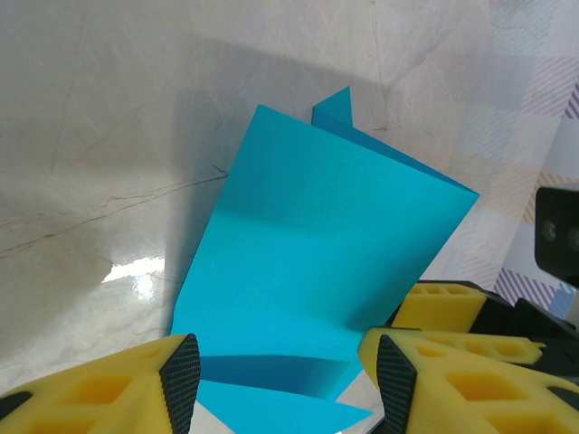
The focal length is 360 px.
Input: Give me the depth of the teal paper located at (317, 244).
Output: 12.4 centimetres.
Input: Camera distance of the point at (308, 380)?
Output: 16.5 centimetres.
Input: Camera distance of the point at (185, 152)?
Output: 10.5 centimetres.
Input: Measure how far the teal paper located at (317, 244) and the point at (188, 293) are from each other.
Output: 4.7 centimetres.
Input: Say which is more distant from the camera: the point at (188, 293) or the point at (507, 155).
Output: The point at (507, 155).
